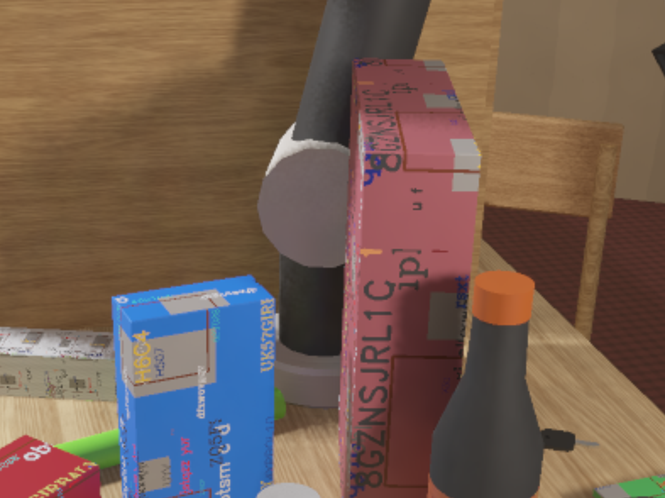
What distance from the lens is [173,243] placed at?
1067mm

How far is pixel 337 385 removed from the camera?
3.109 feet

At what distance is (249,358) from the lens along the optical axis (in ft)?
2.375

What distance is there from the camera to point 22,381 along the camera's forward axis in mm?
954

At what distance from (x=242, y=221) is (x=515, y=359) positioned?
49.1cm

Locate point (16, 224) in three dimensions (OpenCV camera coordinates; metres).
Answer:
(-0.266, -0.021, 1.029)

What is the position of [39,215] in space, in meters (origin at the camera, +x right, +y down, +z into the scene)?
(-0.246, -0.028, 1.031)

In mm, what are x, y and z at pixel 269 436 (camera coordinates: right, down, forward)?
(-39, 116, 751)

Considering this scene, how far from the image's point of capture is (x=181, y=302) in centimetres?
70.7

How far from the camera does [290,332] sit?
96.9 cm

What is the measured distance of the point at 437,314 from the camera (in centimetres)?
66.8

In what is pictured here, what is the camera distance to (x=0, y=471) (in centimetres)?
72.9

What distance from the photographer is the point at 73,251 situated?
1.050 metres
